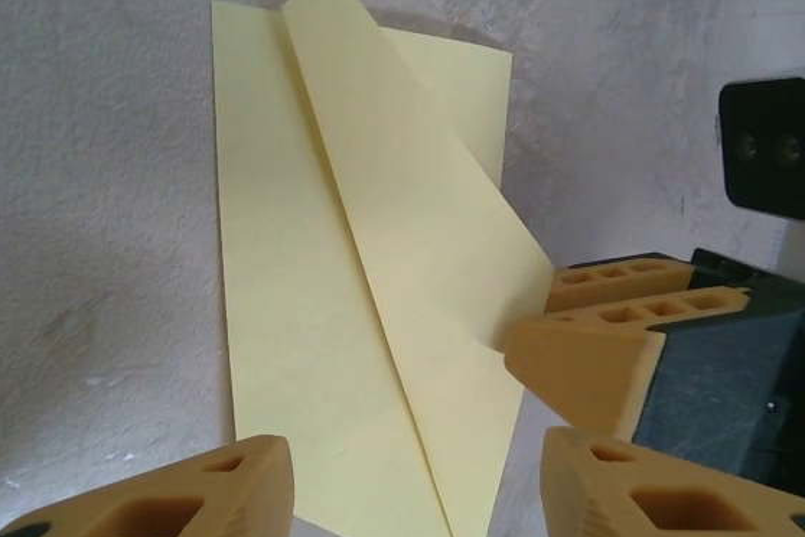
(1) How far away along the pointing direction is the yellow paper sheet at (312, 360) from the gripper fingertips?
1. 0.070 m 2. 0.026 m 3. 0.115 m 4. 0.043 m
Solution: 4
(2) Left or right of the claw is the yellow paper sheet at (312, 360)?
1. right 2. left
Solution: 2
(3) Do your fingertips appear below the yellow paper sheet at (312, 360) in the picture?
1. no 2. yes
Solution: 2
